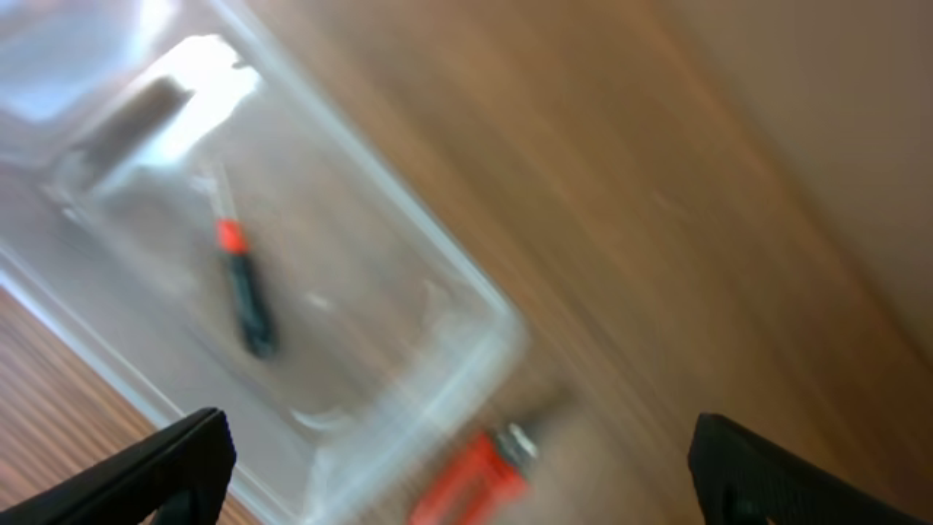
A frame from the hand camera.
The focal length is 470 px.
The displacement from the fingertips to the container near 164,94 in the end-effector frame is 0.22 metres left, 0.04 metres up and 0.28 metres forward.
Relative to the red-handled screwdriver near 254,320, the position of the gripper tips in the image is lower.
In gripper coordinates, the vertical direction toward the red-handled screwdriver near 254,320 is down.
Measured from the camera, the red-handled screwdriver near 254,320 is 0.35 metres away.
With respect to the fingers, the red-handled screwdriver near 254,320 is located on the left.
